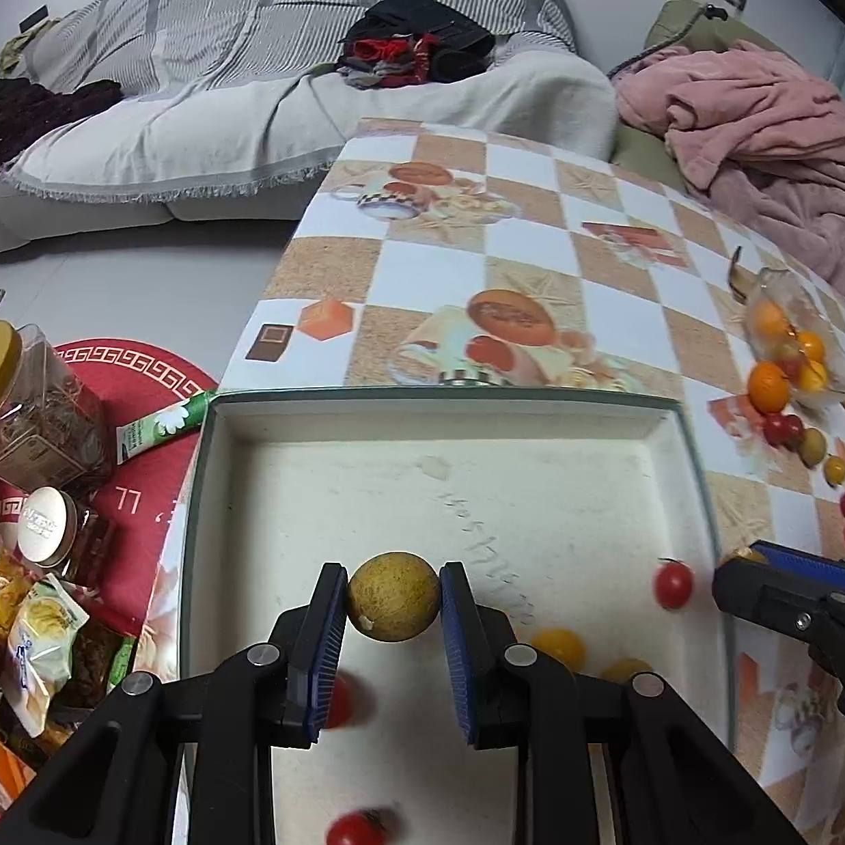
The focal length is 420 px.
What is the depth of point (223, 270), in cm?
97.4
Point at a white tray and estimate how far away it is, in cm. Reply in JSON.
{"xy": [445, 417], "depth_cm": 17.2}
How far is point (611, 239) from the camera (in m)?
0.27
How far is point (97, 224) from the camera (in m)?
0.86
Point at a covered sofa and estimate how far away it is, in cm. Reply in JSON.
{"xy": [226, 123], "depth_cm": 59.7}
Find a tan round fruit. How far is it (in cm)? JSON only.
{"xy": [393, 596], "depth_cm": 10.5}
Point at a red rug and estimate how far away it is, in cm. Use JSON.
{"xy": [130, 382], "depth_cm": 42.1}
